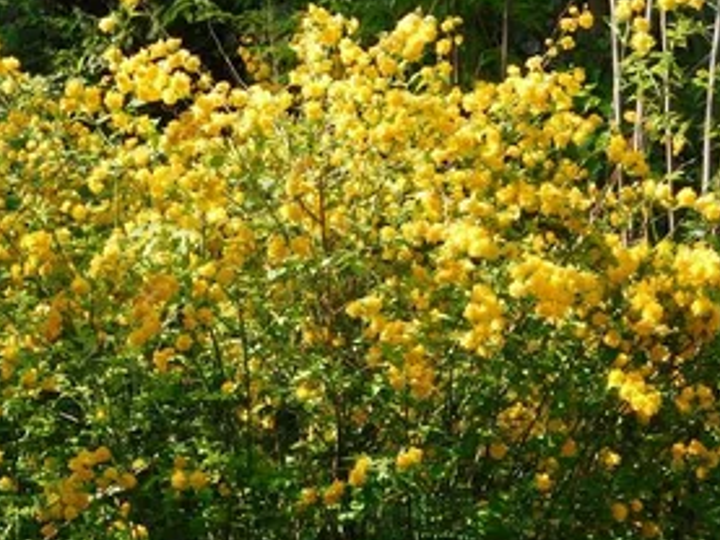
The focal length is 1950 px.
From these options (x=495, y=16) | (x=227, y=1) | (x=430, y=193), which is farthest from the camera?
(x=227, y=1)

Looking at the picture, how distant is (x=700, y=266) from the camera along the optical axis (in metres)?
4.10

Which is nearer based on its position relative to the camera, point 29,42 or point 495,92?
point 495,92

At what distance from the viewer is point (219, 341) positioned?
4.59 metres

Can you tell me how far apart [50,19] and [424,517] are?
19.9 ft

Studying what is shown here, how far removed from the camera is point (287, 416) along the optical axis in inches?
187

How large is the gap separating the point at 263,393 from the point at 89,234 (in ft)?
1.99

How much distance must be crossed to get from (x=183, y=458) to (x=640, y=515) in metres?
1.07

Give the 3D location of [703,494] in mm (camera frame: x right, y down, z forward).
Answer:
(813, 533, 4643)

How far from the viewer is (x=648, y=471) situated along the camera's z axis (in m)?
4.53

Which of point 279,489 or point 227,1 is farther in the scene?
point 227,1

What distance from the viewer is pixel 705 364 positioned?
178 inches

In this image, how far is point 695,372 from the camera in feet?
14.8

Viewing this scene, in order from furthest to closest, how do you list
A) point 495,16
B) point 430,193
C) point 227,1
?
point 227,1
point 495,16
point 430,193

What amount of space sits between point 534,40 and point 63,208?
17.2 feet

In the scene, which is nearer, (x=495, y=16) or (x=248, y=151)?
(x=248, y=151)

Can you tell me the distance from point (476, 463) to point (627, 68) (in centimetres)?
131

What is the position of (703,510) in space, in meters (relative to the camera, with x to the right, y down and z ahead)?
(0.81, 0.57, 4.62)

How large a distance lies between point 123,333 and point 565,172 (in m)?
1.08

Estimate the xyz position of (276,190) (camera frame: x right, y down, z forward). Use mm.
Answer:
(-188, -179, 4405)

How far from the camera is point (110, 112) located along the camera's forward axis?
4.73 meters

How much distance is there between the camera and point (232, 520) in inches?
178

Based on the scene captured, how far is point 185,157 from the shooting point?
15.3 feet
